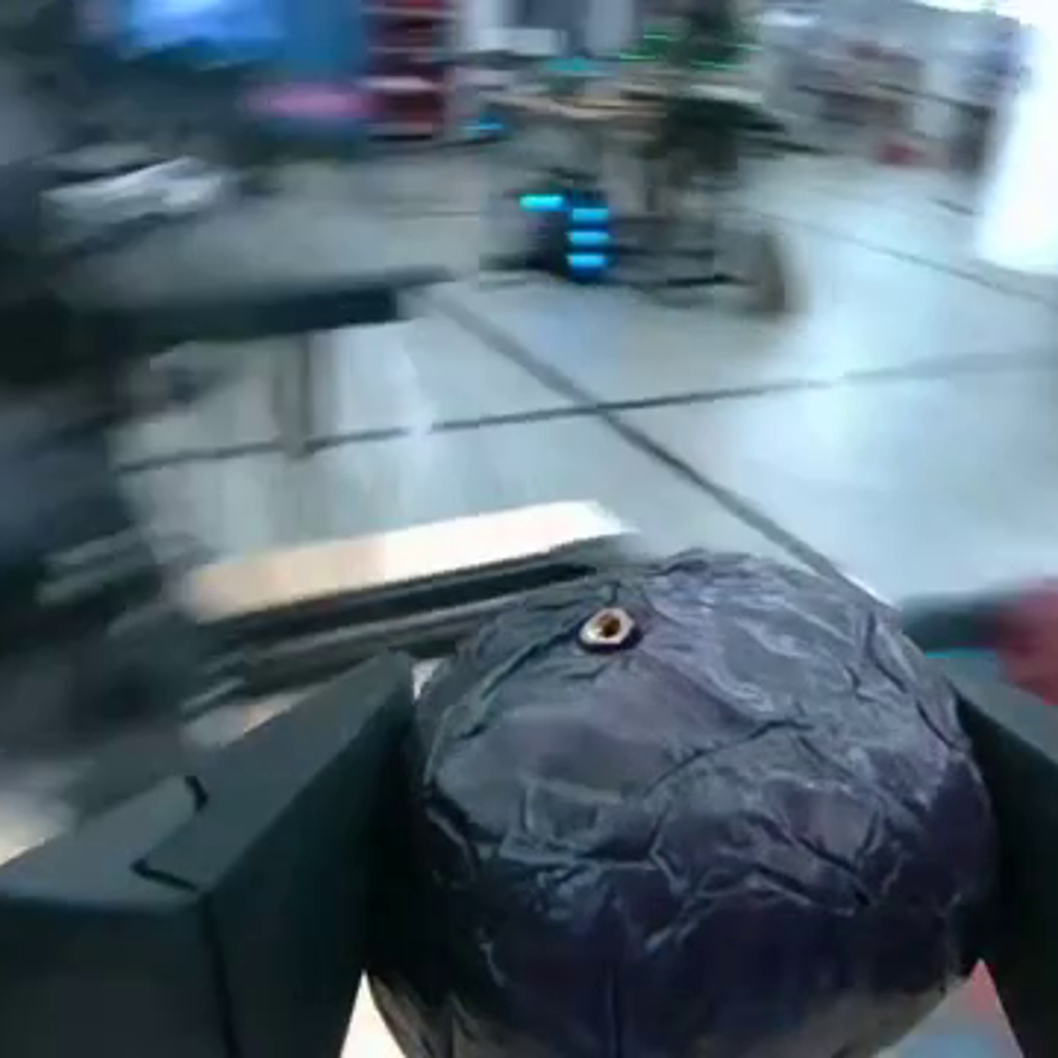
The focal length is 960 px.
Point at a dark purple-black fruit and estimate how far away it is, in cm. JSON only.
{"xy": [680, 794], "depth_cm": 7.4}
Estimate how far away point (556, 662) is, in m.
0.084
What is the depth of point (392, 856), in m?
0.091
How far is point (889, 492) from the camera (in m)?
2.933
